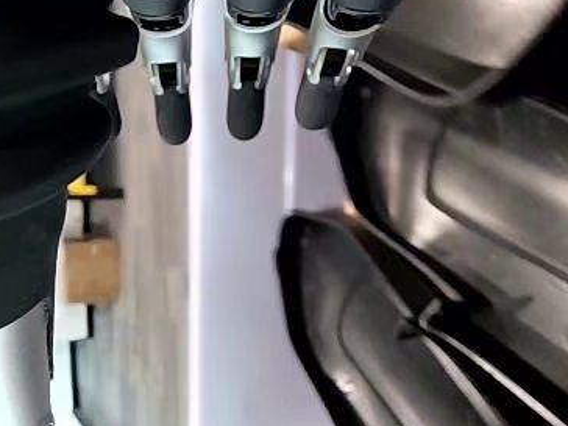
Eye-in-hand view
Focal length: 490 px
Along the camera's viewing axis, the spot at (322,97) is 6.4 inches out.
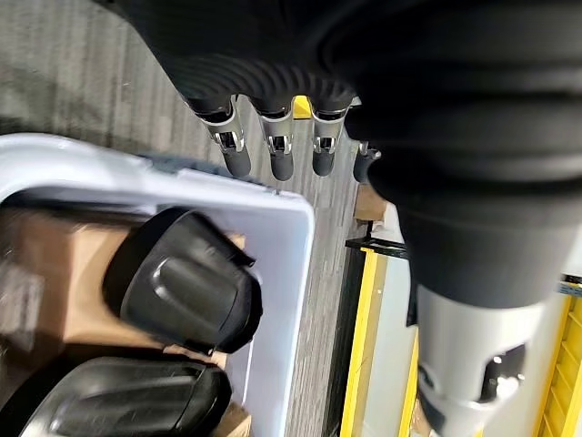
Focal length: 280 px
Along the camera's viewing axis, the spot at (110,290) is 9.9 inches out.
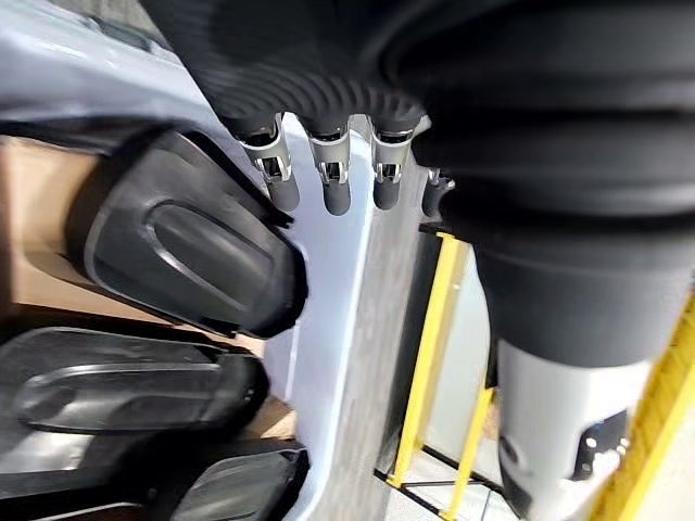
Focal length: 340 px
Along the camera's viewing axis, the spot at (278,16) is 2.4 inches out.
